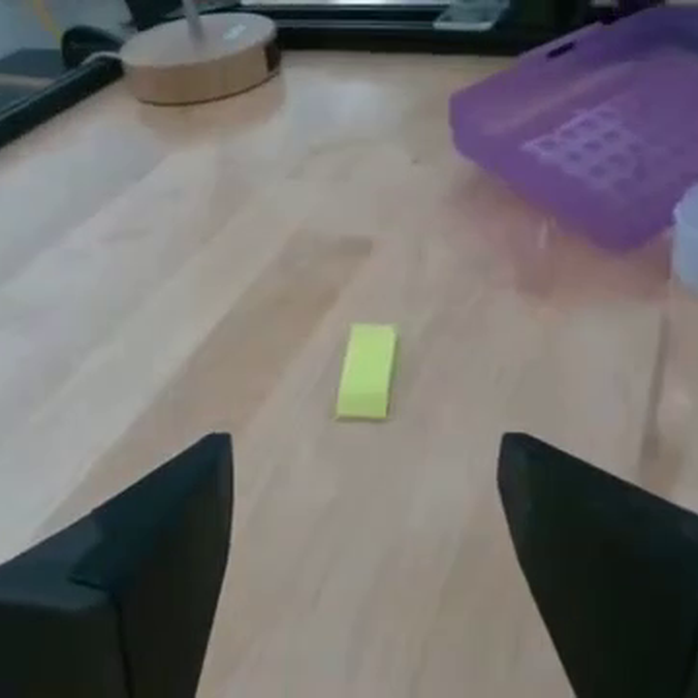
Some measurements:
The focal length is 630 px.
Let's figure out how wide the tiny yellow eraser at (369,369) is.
0.9 in

